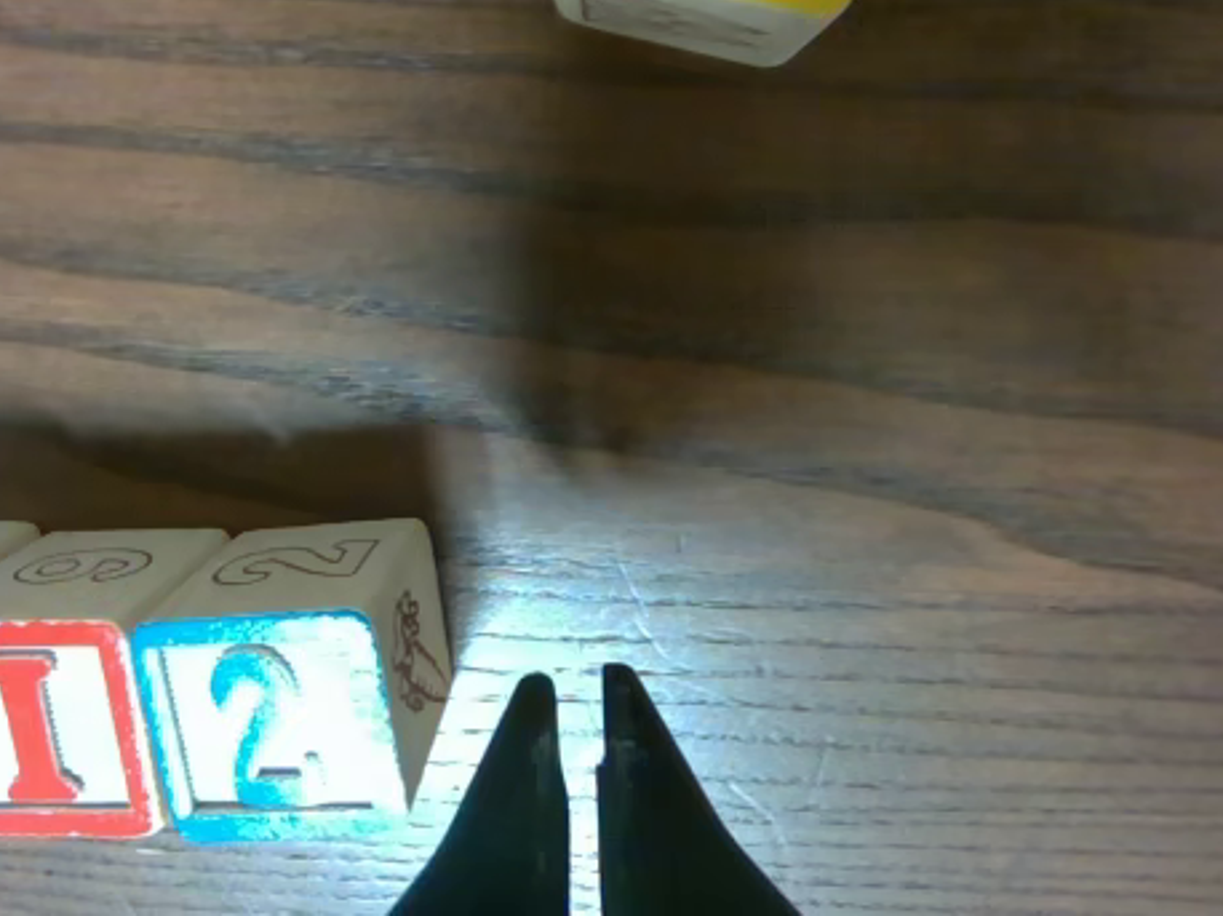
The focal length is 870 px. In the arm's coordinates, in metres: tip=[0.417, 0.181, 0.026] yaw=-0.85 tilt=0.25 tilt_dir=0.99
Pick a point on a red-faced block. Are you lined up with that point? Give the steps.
Red-faced block: at (14, 658)
Going straight down, the gripper lands at: (571, 624)
Error right in the picture: about -0.065 m
Error up in the picture: about 0.006 m (as if seen from straight overhead; perspective puts the point's pixel below the landing spot)
Picture right, in the arm's axes = (cos(yaw), sin(yaw)) = (cos(-0.85), sin(-0.85)) = (0.660, -0.751)
Picture up, in the arm's axes = (-sin(yaw), cos(yaw)) = (0.751, 0.660)
Move = error right * picture right + error up * picture up = -0.065 * (0.660, -0.751) + 0.006 * (0.751, 0.660) = (-0.038, 0.053) m
New position = tip + move = (0.417, 0.181) + (-0.038, 0.053) = (0.379, 0.234) m
Length of the move = sqrt((-0.038)^2 + 0.053^2) = 0.065 m
Lined up (within 0.02 m)? 0.065 >= 0.02, so no
